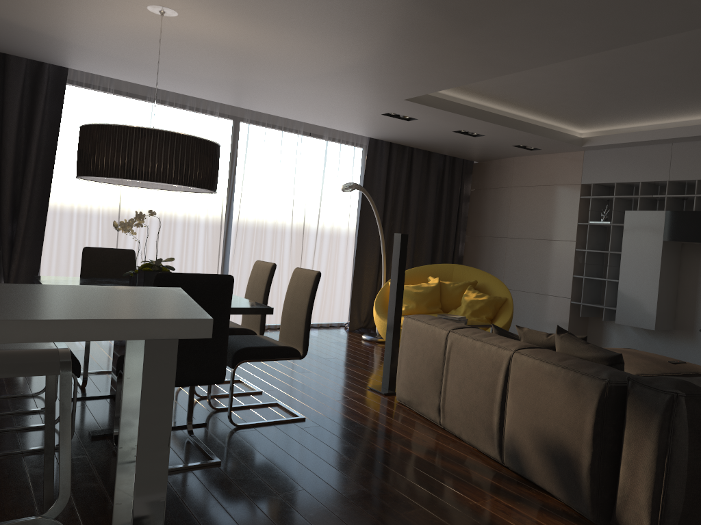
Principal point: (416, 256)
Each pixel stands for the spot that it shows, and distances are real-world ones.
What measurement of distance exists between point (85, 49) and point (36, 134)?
1.20 m

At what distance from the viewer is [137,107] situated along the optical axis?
6.20m

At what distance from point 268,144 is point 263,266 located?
307cm

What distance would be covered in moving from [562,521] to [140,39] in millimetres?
4167

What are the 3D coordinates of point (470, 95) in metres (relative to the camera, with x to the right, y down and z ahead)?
(0.53, -1.57, 5.86)

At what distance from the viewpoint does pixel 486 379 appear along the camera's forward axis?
344 cm

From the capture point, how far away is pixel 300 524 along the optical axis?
2.48 m

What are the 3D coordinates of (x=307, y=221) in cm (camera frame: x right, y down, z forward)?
(-139, -44, 766)

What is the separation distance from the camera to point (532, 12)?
3267 millimetres

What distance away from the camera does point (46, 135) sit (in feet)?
18.3

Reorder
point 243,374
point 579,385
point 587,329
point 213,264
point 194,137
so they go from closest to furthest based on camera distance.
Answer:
point 579,385
point 194,137
point 243,374
point 213,264
point 587,329

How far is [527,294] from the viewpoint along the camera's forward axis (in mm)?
7876

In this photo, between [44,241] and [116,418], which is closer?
[116,418]

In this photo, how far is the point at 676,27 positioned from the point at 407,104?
2823 mm

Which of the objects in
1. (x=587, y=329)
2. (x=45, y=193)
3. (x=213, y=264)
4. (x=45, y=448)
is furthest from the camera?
(x=587, y=329)

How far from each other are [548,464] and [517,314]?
5.13 meters

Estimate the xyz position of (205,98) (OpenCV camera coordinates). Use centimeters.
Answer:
(-215, -161, 613)

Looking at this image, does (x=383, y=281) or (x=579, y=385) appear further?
(x=383, y=281)

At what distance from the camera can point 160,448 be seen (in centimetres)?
120

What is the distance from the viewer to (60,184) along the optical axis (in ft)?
19.0

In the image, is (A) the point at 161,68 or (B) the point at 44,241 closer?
(A) the point at 161,68

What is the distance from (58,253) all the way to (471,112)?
168 inches

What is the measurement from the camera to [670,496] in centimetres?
244
